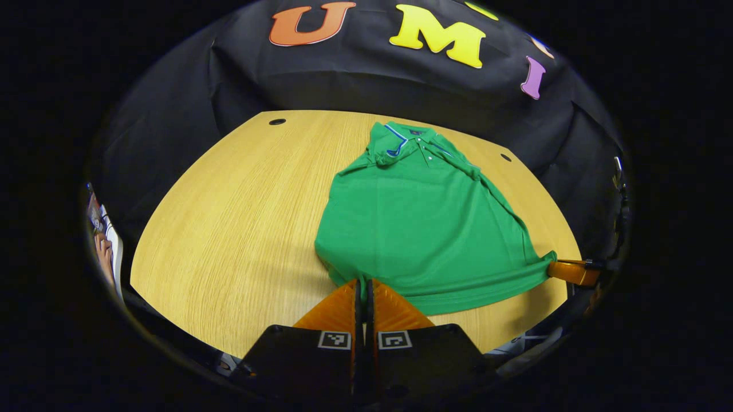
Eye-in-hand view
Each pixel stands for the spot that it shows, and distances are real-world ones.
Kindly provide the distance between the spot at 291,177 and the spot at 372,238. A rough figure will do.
Around 0.18 m
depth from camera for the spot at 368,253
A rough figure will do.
Around 0.21 m
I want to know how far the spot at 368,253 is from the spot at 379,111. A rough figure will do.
Around 0.58 m
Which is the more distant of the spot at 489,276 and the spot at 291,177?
The spot at 291,177
